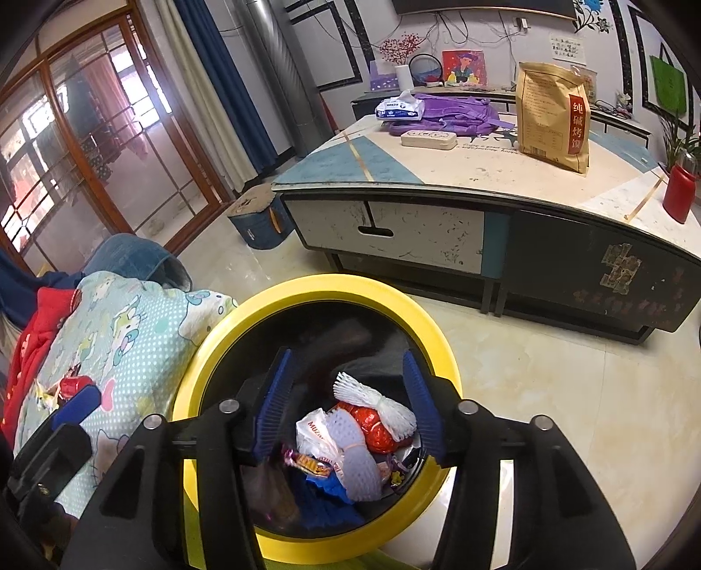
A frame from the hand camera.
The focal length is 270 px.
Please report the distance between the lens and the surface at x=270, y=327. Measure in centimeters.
30.2
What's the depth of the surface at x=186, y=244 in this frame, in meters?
1.811
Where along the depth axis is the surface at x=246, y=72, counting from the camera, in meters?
1.589
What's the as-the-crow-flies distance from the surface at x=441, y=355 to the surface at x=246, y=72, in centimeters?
250.7
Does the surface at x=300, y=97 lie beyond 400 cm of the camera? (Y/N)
N
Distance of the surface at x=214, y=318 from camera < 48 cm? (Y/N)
Y
